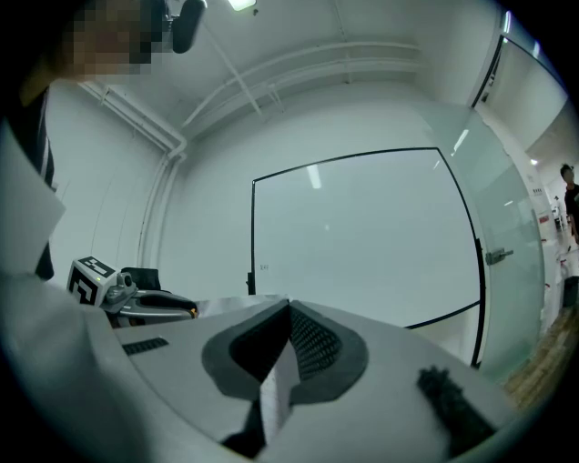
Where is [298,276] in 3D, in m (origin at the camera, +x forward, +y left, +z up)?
(0.616, -0.040, -0.206)

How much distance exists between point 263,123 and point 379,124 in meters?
1.35

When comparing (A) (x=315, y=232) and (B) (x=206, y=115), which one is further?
(B) (x=206, y=115)

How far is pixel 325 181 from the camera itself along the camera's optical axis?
67.4 centimetres

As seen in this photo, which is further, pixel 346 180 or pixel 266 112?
pixel 266 112

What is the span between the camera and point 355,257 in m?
0.55

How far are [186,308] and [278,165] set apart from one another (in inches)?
50.38

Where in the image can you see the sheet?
(277,396)

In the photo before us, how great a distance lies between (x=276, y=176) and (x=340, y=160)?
1.230ft

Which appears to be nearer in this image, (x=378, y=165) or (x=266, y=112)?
(x=378, y=165)

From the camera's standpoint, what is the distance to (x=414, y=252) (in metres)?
0.47

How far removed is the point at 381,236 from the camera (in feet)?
1.75

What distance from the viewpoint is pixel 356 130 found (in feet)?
3.40

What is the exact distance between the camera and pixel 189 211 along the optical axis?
1.52 meters

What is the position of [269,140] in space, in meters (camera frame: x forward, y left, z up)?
(1.350, 0.229, 1.007)

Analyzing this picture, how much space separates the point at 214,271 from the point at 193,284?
14.29 inches

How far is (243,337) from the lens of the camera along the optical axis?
6.6 cm

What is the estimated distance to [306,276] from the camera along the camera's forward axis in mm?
603
